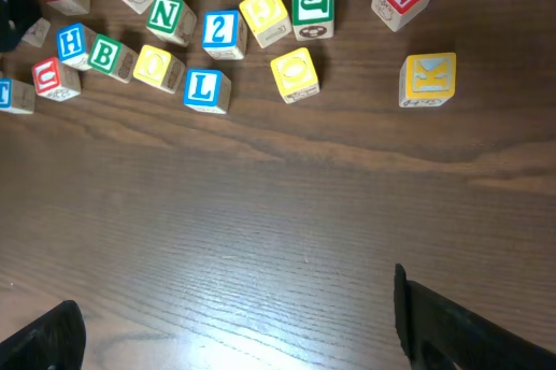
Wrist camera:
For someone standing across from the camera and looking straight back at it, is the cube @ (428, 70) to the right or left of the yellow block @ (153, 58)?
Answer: left
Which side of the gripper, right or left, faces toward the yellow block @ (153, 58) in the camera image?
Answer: left
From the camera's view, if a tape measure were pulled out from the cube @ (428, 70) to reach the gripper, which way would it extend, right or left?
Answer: left
